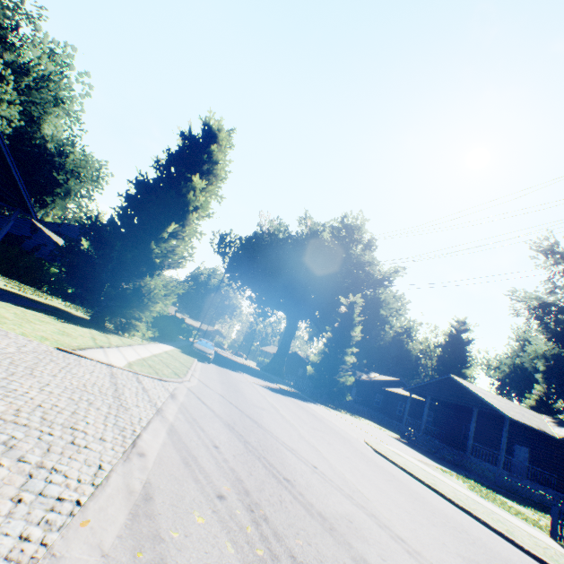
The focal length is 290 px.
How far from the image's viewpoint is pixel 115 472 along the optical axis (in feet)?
10.7

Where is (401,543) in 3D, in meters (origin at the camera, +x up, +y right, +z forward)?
(-4.11, 1.87, 4.51)

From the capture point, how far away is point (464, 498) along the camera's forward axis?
31.6 feet

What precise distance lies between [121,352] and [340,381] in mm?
27066

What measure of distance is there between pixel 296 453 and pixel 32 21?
3702 centimetres

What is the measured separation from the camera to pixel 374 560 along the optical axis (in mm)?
3684

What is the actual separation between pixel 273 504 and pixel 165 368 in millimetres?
8823

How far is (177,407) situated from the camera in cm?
691

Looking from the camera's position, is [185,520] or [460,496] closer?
[185,520]

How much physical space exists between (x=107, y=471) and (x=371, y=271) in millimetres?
65200

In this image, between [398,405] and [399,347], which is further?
[399,347]

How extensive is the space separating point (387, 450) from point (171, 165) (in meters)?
23.4

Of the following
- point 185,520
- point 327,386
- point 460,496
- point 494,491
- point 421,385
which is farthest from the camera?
point 327,386

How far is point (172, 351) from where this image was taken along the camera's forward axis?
775 inches

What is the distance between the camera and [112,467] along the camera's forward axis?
3344 millimetres

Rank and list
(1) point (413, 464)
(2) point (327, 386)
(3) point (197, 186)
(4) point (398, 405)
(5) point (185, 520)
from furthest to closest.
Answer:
(4) point (398, 405)
(2) point (327, 386)
(3) point (197, 186)
(1) point (413, 464)
(5) point (185, 520)

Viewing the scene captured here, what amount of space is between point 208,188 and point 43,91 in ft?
61.7

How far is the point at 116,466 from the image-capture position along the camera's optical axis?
3393mm

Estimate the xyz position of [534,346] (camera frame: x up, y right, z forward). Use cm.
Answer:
(-782, 3073, 3485)

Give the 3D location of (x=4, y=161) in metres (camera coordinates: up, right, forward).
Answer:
(5.79, -13.38, 13.82)

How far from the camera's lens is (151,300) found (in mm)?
18500

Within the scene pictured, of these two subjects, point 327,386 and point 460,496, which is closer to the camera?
point 460,496

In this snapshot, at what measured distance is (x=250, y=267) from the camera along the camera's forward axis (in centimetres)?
5522
